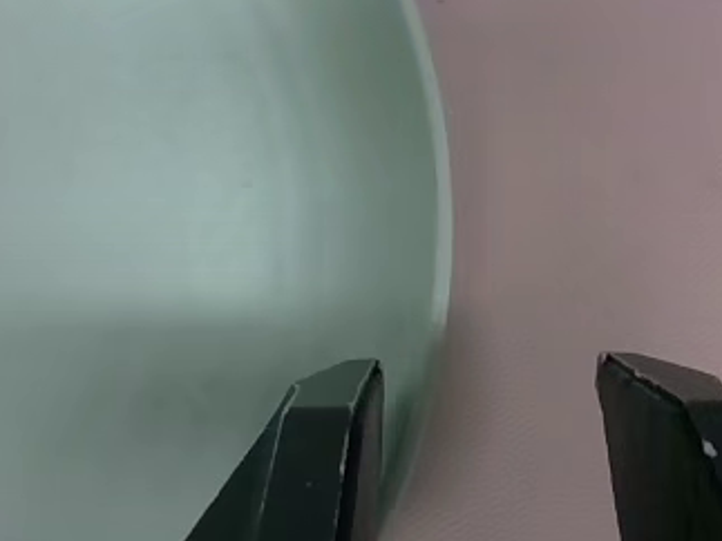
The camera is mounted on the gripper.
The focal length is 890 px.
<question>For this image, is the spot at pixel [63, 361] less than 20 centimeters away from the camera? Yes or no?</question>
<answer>Yes</answer>
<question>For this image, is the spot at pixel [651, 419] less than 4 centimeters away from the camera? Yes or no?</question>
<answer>No</answer>
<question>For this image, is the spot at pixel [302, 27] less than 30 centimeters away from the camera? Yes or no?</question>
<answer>Yes</answer>
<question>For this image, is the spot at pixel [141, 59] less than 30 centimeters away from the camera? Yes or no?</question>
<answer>Yes</answer>
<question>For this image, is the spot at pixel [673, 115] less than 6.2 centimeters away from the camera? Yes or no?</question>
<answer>No</answer>
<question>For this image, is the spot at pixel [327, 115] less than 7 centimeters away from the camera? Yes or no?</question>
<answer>No</answer>
